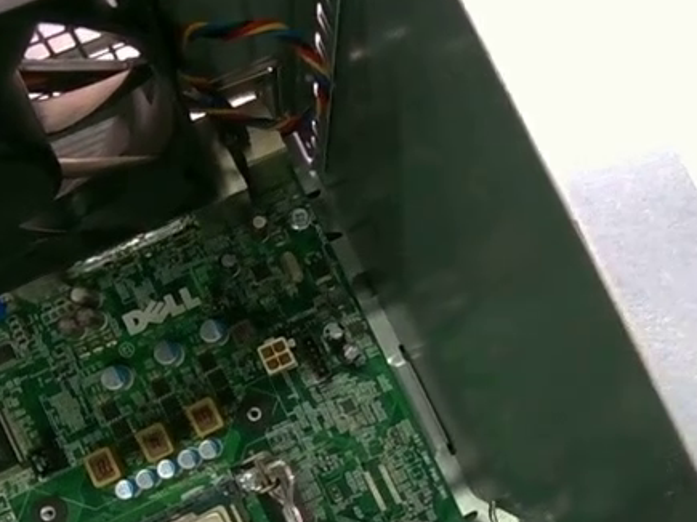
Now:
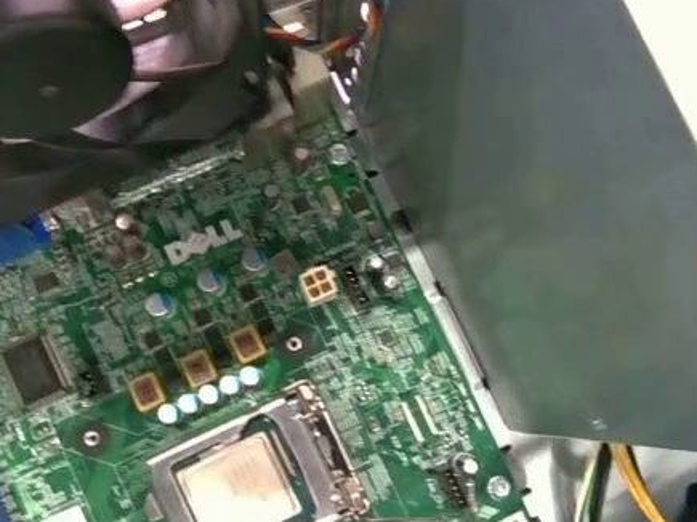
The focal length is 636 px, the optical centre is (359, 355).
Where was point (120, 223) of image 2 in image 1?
[75, 296]
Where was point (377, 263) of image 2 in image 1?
[336, 333]
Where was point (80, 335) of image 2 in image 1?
[36, 407]
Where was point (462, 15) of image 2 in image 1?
[398, 118]
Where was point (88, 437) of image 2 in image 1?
[45, 513]
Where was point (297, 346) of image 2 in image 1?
[257, 416]
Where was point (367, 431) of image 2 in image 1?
[329, 502]
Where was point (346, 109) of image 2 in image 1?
[309, 170]
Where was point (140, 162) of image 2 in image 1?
[84, 247]
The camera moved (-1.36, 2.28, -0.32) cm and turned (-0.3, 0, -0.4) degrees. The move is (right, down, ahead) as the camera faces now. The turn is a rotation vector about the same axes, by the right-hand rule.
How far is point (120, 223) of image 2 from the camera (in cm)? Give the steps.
Match in image 1: (75, 296)
Lens distortion: small
Corrected for the turn = (75, 296) rotated by (0.3, 0, 0.4) degrees = (75, 291)
Shift in y = 291 - 223 = 68 px
Pixels from centre = 291 - 355 = -64 px
Depth = (focal length × move down - pixels from centre × move ahead) / shift = (636 × 2.28 - (-64) × (-0.32)) / 68 = (1450.08 - 20.48) / 68 = 1429.6 / 68 = 21.0 cm
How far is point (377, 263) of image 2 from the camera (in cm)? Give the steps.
Match in image 1: (336, 333)
Lens distortion: small
Corrected for the turn = (336, 333) rotated by (0.3, 0, 0.4) degrees = (336, 330)
Shift in y = 330 - 263 = 67 px
Pixels from centre = 330 - 355 = -25 px
Depth = (focal length × move down - pixels from centre × move ahead) / shift = (636 × 2.28 - (-25) × (-0.32)) / 67 = (1450.08 - 8) / 67 = 1442.08 / 67 = 21.5 cm
